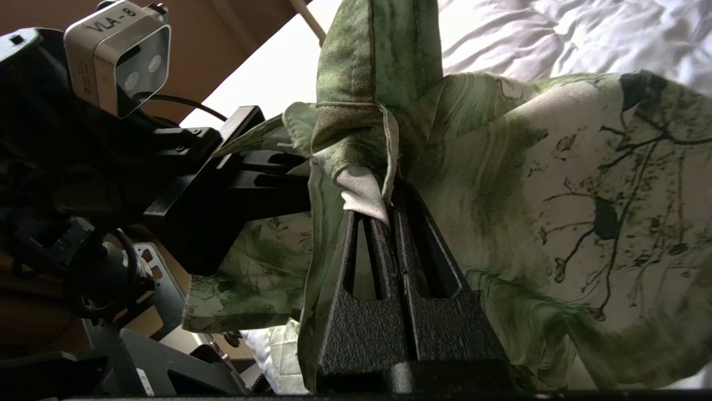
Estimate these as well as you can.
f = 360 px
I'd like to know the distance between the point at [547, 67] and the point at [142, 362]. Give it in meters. 0.633
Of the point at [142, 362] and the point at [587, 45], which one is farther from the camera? point at [587, 45]
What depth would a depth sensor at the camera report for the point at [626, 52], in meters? 0.508
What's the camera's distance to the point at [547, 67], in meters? 0.545
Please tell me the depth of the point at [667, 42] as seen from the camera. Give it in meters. 0.491
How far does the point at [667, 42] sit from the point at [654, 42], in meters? 0.015
